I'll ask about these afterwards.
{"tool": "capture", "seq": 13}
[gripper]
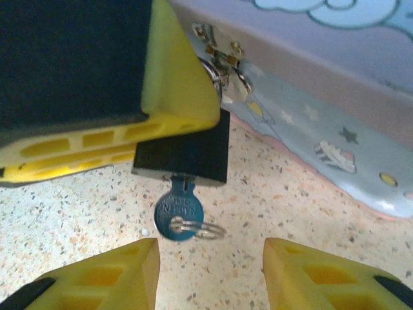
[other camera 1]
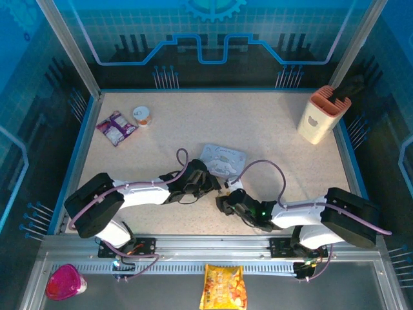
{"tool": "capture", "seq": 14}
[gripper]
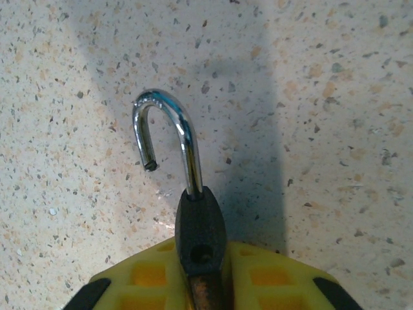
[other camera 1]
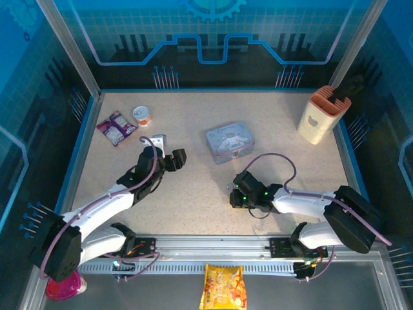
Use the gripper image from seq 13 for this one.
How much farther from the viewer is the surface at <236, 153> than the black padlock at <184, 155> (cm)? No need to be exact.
6 cm

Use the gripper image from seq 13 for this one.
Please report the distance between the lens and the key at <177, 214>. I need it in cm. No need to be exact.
8 cm

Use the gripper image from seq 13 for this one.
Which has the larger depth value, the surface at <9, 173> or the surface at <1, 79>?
the surface at <9, 173>

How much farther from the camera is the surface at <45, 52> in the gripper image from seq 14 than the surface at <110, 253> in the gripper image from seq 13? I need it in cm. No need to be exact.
4 cm

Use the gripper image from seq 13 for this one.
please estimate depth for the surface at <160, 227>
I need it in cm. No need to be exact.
8 cm

